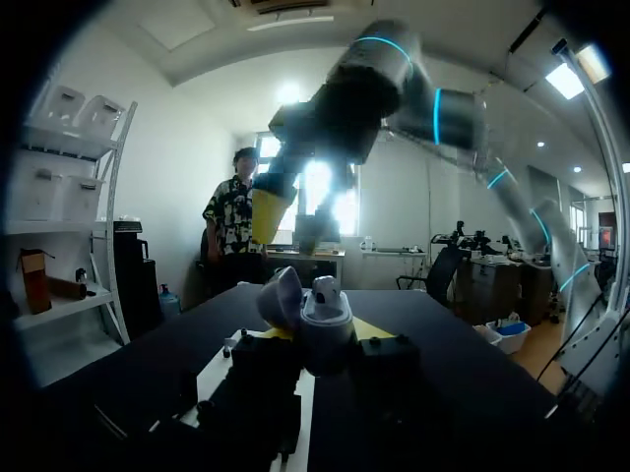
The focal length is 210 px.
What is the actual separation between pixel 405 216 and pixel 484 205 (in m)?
1.202

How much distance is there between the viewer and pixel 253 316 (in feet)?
1.476

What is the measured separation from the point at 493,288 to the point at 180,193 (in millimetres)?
3070

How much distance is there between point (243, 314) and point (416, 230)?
2.587 meters

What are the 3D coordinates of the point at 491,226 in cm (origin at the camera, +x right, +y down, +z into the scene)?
(228.6, -19.1, 214.7)

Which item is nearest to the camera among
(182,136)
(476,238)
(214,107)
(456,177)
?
(476,238)

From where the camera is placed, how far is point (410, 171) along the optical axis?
2568mm

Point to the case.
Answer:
[323, 313]

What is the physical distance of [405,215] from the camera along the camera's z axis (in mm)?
2601

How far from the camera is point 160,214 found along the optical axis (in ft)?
5.044

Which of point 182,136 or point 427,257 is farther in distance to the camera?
point 427,257

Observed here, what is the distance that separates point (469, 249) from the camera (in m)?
1.569

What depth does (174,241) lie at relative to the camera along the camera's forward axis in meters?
1.759

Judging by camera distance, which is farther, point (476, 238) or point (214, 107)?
point (214, 107)

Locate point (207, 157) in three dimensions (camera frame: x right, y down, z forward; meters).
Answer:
(-1.474, -1.044, 2.162)

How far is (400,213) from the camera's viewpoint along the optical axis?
102.77 inches

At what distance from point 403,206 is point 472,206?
3.311ft

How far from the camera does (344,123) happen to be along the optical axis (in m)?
0.165
